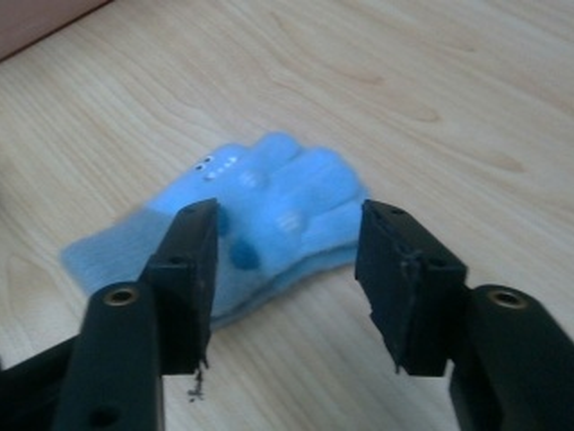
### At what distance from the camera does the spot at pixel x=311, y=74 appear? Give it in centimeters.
It's roughly 24.7 cm from the lens.

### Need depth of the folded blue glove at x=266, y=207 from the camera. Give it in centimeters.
About 17.5 cm.

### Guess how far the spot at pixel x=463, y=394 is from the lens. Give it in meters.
0.068 m.

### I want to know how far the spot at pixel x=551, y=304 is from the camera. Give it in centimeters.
Roughly 18.0 cm from the viewpoint.

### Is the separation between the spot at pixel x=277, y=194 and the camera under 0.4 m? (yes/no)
Yes

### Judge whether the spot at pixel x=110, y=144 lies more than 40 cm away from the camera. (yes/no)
No

